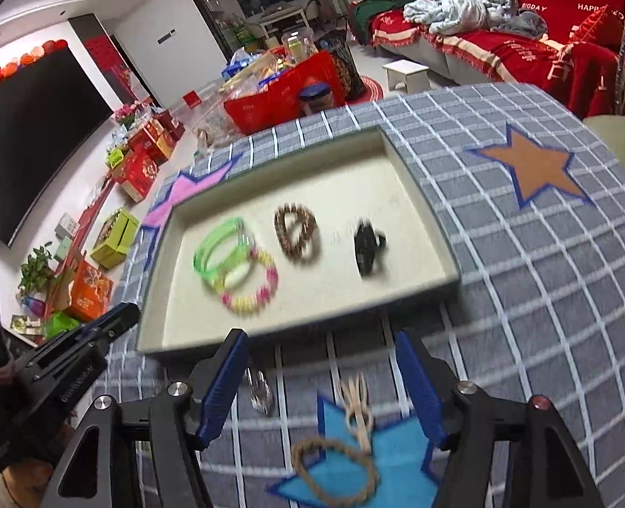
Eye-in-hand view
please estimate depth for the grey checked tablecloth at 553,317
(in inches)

5.6 inches

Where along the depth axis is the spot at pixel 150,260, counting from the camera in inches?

13.9 inches

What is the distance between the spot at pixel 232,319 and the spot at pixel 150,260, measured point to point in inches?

8.2 inches

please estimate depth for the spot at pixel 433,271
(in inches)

7.9 inches

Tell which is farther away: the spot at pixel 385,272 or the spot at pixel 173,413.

the spot at pixel 385,272

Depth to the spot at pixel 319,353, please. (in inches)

7.7 inches

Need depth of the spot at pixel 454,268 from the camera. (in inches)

6.7 inches

